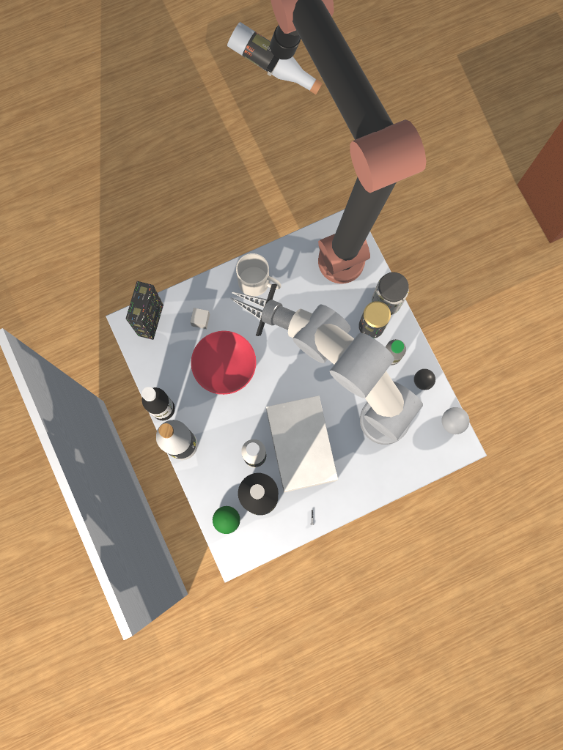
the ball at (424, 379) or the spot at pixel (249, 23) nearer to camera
ball at (424, 379)
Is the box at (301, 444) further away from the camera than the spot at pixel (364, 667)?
no
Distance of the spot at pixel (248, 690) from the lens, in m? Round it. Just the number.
2.7
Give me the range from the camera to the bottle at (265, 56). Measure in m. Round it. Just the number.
1.8
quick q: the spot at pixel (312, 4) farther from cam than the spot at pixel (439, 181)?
no
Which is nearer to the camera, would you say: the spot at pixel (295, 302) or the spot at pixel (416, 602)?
spot at pixel (295, 302)
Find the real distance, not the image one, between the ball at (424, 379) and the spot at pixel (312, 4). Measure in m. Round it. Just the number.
0.9
